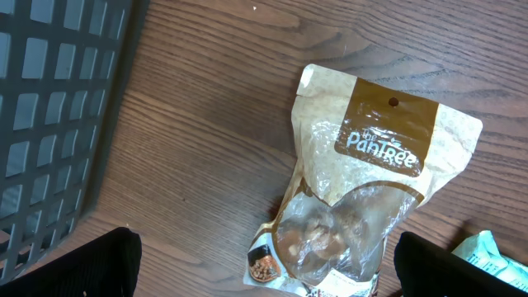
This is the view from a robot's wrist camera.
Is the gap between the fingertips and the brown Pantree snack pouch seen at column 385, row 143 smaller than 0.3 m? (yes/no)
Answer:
yes
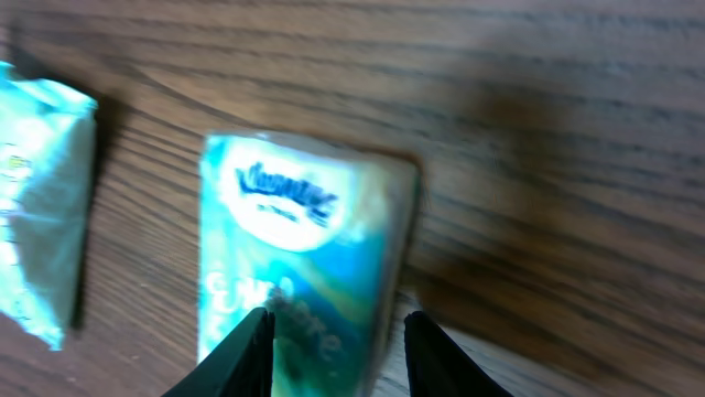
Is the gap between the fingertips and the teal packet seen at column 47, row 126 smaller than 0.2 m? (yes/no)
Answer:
yes
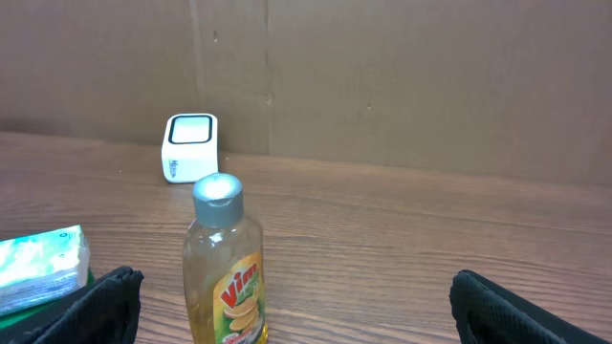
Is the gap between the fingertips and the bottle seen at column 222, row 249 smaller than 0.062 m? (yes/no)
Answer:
no
